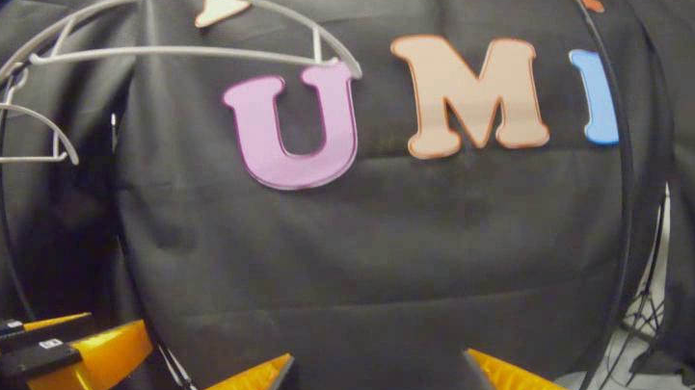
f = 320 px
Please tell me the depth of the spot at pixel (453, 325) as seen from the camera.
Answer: 60.5 centimeters
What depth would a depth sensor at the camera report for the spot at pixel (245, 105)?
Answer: 63.2 centimeters
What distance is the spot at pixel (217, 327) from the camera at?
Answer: 62.4 centimeters
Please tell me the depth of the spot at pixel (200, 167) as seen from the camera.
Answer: 65.6 centimeters
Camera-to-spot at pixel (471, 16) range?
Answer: 59.0 centimeters
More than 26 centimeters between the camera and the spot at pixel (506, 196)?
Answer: yes
